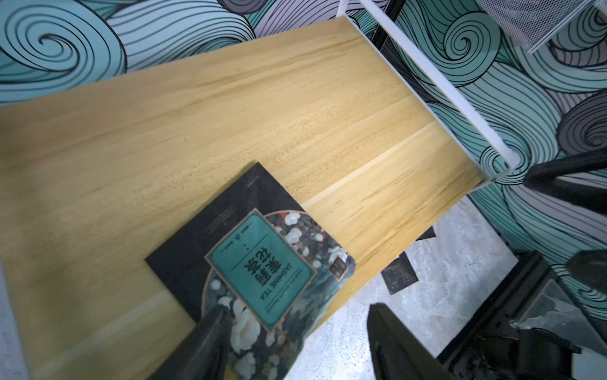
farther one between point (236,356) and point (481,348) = point (481,348)
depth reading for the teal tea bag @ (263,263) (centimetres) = 11.9
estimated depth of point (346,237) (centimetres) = 13.7
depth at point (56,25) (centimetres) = 31.1
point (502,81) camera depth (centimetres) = 49.9
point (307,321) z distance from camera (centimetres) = 11.3
